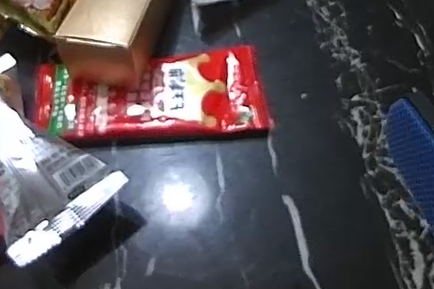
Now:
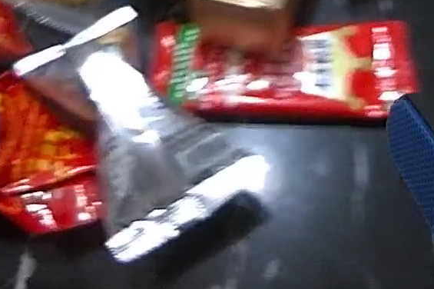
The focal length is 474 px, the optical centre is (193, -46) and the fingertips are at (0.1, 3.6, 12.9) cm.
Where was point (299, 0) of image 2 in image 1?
[154, 36]
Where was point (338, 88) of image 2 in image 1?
[194, 109]
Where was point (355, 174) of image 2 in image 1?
[218, 181]
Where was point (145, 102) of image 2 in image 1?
[24, 134]
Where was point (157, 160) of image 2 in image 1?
[38, 180]
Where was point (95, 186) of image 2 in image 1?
out of view
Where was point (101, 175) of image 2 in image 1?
out of view
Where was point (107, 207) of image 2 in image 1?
[3, 223]
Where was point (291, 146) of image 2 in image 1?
[156, 162]
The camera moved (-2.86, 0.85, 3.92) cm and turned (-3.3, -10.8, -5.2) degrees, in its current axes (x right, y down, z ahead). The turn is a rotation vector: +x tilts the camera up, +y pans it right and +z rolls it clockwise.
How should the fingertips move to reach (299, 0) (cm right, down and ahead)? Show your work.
Same point in image 1: (154, 36)
Lens distortion: small
Corrected for the turn = (154, 36) rotated by (3.3, 10.8, 5.2) degrees = (237, 8)
Shift in x = 237 - 299 = -62 px
Pixels from centre = 237 - 193 = 44 px
Depth = (focal length * move right - pixels from centre * move ahead) / shift = (474 * (-2.86) - 44 * 3.92) / (-62) = (-1355.64 - 172.48) / (-62) = -1528.12 / (-62) = 24.6 cm
Right of the camera = (x - centre x) * depth / focal length = (299 - 193) * 24.6 / 474 = 5.5 cm
Down from the camera = (y - centre y) * depth / focal length = (0 - (-46)) * 24.6 / 474 = 2.4 cm
Offset = (right, down, depth) - fingertips = (5.5, 2.4, 24.6) - (0.1, 3.6, 12.9) = (5.4, -1.2, 11.7) cm
Is that point where the fingertips would close? no
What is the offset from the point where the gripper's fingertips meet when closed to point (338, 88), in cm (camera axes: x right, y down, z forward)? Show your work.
Same point in image 1: (194, 109)
Lens distortion: too large to triangulate
Estimated depth ≈ 21.3 cm
Right of the camera ≈ 6.9 cm
Down from the camera ≈ 6.4 cm
Offset = (right, down, depth) - fingertips = (6.9, 6.4, 21.3) - (0.1, 3.6, 12.9) = (6.8, 2.8, 8.4) cm
Is that point where the fingertips would close? no
